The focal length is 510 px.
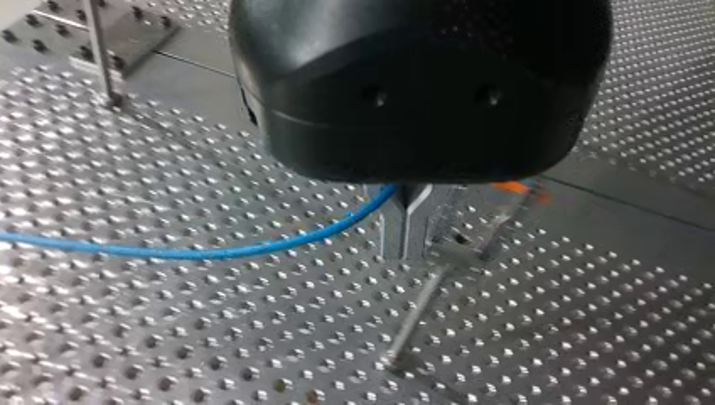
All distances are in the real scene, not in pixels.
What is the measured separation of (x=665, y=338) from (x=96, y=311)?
1.266ft

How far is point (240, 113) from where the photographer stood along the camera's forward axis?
1.465 feet

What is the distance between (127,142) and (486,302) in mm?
299

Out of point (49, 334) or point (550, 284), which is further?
point (550, 284)

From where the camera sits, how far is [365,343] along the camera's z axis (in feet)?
1.07

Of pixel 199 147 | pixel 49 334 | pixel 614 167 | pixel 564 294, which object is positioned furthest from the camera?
pixel 614 167

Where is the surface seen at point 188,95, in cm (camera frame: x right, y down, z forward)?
(-15.3, -10.8, 44.9)

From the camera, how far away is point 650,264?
42.1 cm

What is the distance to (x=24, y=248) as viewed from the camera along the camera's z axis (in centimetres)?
32.2

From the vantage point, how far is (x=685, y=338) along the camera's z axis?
0.38 meters

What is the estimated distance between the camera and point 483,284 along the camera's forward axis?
37.6 centimetres

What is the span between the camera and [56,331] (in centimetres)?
29.4

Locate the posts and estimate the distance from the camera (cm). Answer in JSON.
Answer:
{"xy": [417, 318], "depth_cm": 28.4}

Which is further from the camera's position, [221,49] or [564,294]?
[221,49]

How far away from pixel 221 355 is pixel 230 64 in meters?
0.30

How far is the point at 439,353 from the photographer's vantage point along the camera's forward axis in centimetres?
33.1

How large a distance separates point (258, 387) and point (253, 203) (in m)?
0.14

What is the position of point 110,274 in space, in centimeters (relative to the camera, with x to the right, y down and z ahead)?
(-16.1, 3.5, 32.7)
